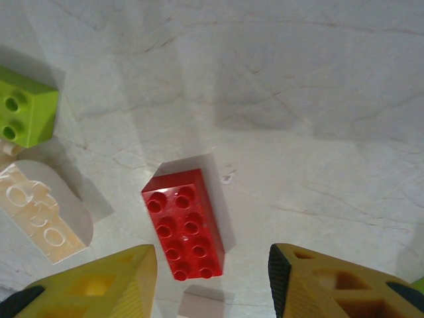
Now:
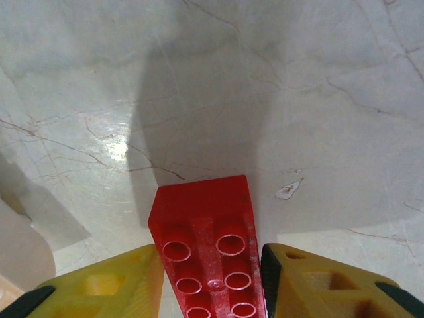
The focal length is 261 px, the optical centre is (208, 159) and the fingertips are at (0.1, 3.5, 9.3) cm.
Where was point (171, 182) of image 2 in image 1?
[159, 174]
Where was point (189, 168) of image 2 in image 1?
[167, 165]
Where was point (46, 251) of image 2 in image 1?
[89, 220]
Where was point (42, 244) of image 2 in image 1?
[87, 214]
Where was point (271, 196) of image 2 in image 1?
[218, 182]
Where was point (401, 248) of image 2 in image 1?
[315, 220]
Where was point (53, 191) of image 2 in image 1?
[94, 182]
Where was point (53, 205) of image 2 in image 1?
[94, 191]
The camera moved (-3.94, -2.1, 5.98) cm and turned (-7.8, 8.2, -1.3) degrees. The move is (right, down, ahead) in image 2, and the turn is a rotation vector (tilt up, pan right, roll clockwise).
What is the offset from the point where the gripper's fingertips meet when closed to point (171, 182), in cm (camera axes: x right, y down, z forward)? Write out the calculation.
Match in image 1: (159, 174)
Lens distortion: small
With the camera's turn undone = (159, 174) rotated by (7.8, -8.2, 1.3) degrees = (119, 137)
Disparity in x = 119 - 171 = -52 px
Pixels from centre = 119 - 208 = -89 px
Depth = (focal length * move right - pixels from centre * move ahead) / disparity = (261 * (-3.94) - (-89) * 5.98) / (-52) = (-1028.34 - (-532.22)) / (-52) = -496.12 / (-52) = 9.5 cm
Right of the camera = (x - centre x) * depth / focal length = (171 - 208) * 9.5 / 261 = -1.3 cm
Down from the camera = (y - centre y) * depth / focal length = (182 - 159) * 9.5 / 261 = 0.8 cm
Offset = (right, down, depth) - fingertips = (-1.3, 0.8, 9.5) - (0.1, 3.5, 9.3) = (-1.4, -2.7, 0.2) cm
Would closing now pinch that exact spot? no
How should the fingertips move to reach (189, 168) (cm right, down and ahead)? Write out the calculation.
Match in image 1: (167, 165)
Lens distortion: small
With the camera's turn undone = (167, 165) rotated by (7.8, -8.2, 1.3) degrees = (127, 127)
Disparity in x = 127 - 189 = -62 px
Pixels from centre = 127 - 208 = -81 px
Depth = (focal length * move right - pixels from centre * move ahead) / disparity = (261 * (-3.94) - (-81) * 5.98) / (-62) = (-1028.34 - (-484.38)) / (-62) = -543.96 / (-62) = 8.8 cm
Right of the camera = (x - centre x) * depth / focal length = (189 - 208) * 8.8 / 261 = -0.6 cm
Down from the camera = (y - centre y) * depth / focal length = (168 - 159) * 8.8 / 261 = 0.3 cm
Offset = (right, down, depth) - fingertips = (-0.6, 0.3, 8.8) - (0.1, 3.5, 9.3) = (-0.7, -3.2, -0.5) cm
Would closing now pinch that exact spot? no
